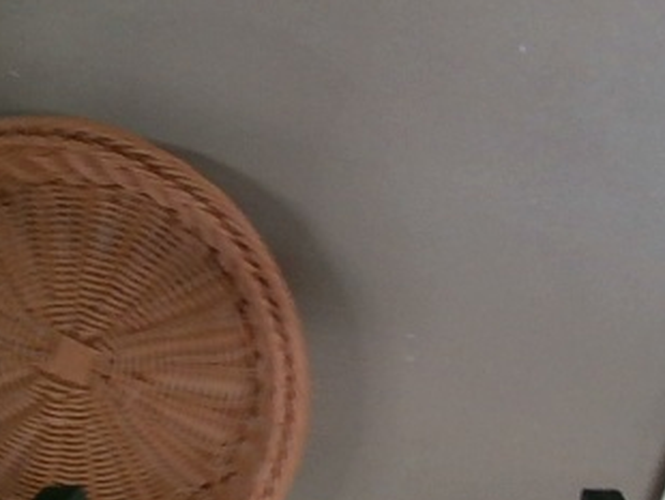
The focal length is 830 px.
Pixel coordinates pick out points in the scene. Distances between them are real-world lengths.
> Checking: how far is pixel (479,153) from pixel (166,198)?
18.1 centimetres
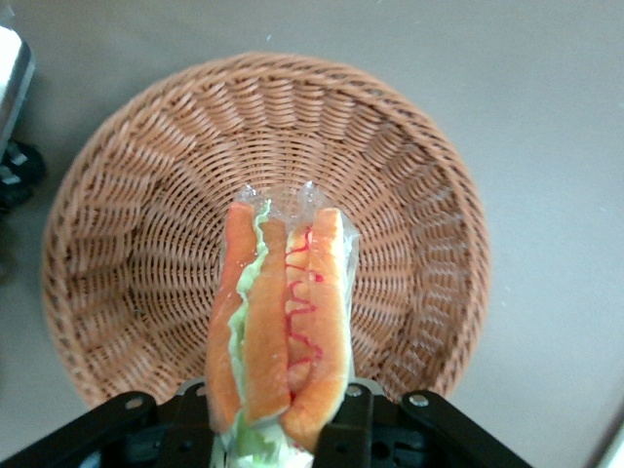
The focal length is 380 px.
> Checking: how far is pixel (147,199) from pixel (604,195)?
38.0 centimetres
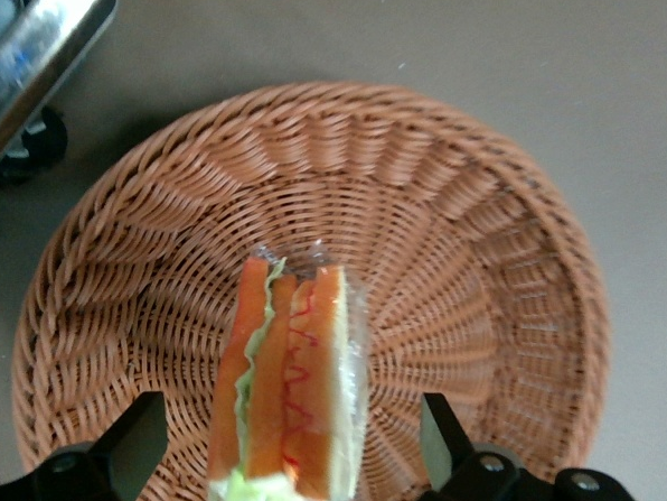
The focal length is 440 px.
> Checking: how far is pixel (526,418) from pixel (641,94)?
21.4 centimetres
